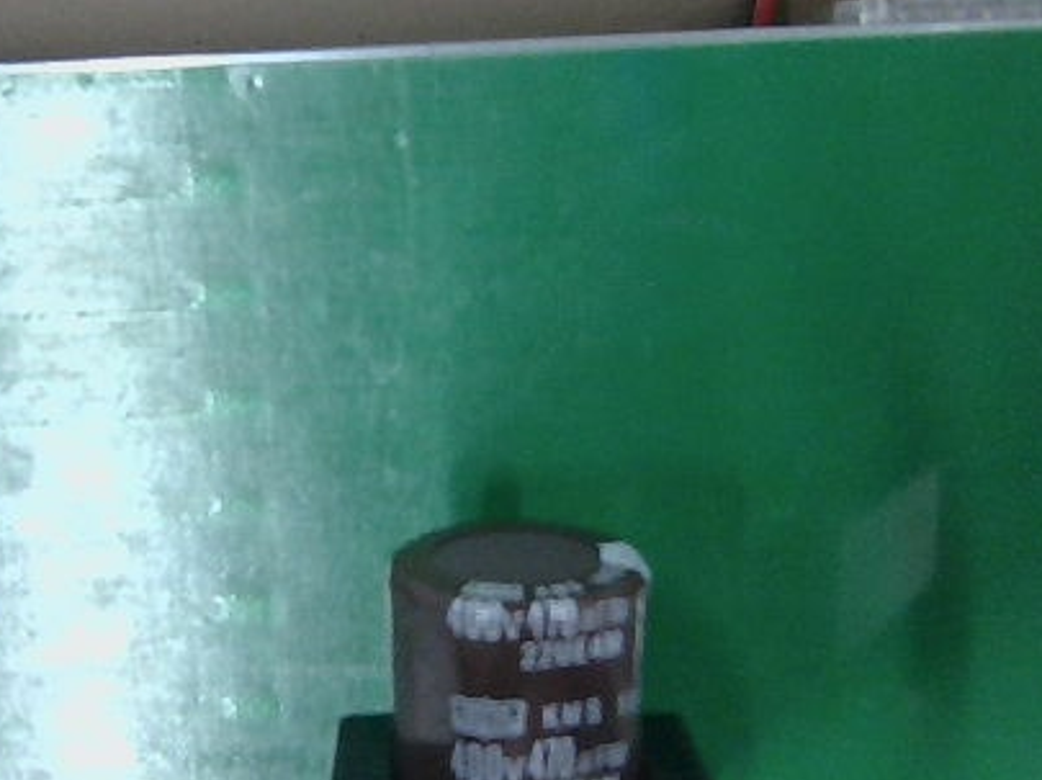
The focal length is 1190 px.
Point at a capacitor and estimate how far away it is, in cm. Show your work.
Pixel: (513, 619)
Endpoints: (397, 745), (636, 745)
Span in the image = 636 − 397 = 239 px
Actual span ≈ 2.8 cm
Distance = focal length × actual span ÷ span in the image = 1190 × 2.8 ÷ 239 = 13.9 cm
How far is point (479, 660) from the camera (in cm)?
13.3
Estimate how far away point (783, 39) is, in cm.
14.4
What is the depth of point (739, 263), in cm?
14.9
